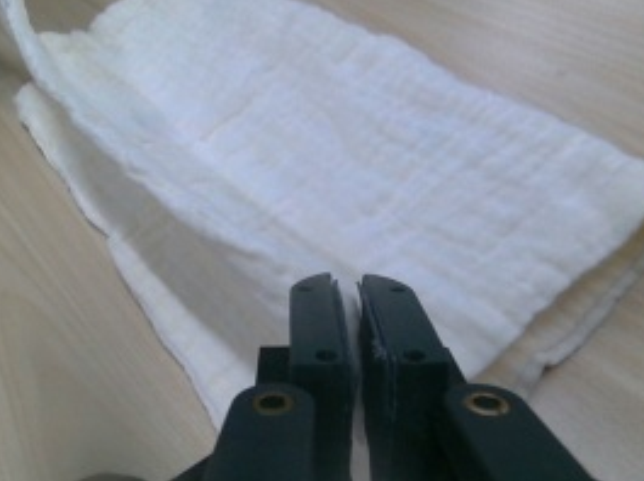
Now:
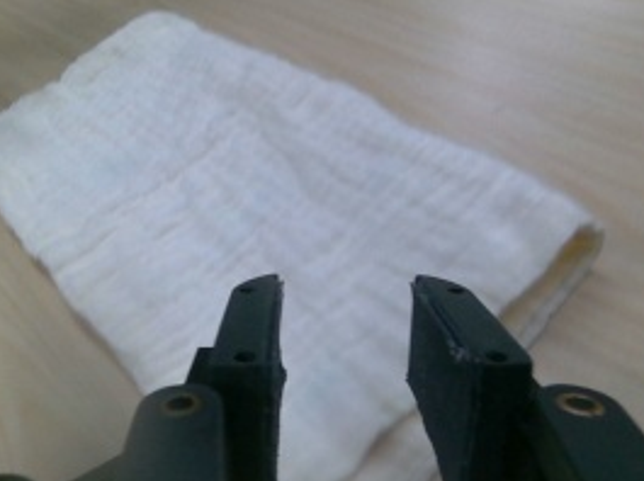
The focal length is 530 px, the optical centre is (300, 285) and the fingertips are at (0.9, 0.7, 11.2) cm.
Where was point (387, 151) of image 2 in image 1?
[443, 110]
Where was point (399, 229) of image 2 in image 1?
[454, 192]
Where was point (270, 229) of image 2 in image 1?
[310, 190]
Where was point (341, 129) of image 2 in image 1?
[391, 86]
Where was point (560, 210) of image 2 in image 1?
out of view
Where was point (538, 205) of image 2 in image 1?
[618, 170]
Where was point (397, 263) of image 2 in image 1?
[450, 228]
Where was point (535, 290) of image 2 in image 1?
[603, 268]
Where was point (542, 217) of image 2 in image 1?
[623, 183]
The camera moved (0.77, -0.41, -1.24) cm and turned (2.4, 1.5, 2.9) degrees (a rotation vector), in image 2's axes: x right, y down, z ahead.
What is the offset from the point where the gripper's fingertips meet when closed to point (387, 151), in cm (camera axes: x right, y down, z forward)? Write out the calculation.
Match in image 1: (443, 110)
Lens distortion: small
Corrected for the turn = (443, 110) rotated by (-2.4, -1.5, -2.9) degrees = (418, 129)
Disparity in x = 418 - 387 = 31 px
Pixels from centre = 418 - 300 = 118 px
Depth = (focal length × move right - pixels from centre × move ahead) / disparity = (530 × 0.77 - 118 × (-1.24)) / 31 = (408.1 - (-146.32)) / 31 = 554.42 / 31 = 17.9 cm
Right of the camera = (x - centre x) × depth / focal length = (387 - 300) × 17.9 / 530 = 2.9 cm
Down from the camera = (y - centre y) × depth / focal length = (151 - 285) × 17.9 / 530 = -4.5 cm
From the fingertips = (right, down, depth) - fingertips = (2.9, -4.5, 17.9) - (0.9, 0.7, 11.2) = (2.0, -5.2, 6.7) cm
Between the fingers? no
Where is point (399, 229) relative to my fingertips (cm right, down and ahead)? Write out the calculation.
Match in image 1: (454, 192)
Lens distortion: small
Corrected for the turn = (454, 192) rotated by (-2.4, -1.5, -2.9) degrees = (434, 208)
Disparity in x = 434 - 399 = 35 px
Pixels from centre = 434 - 300 = 134 px
Depth = (focal length × move right - pixels from centre × move ahead) / disparity = (530 × 0.77 - 134 × (-1.24)) / 35 = (408.1 - (-166.16)) / 35 = 574.26 / 35 = 16.4 cm
Right of the camera = (x - centre x) × depth / focal length = (399 - 300) × 16.4 / 530 = 3.1 cm
Down from the camera = (y - centre y) × depth / focal length = (229 - 285) × 16.4 / 530 = -1.7 cm
From the fingertips = (right, down, depth) - fingertips = (3.1, -1.7, 16.4) - (0.9, 0.7, 11.2) = (2.2, -2.4, 5.2) cm
Between the fingers? no
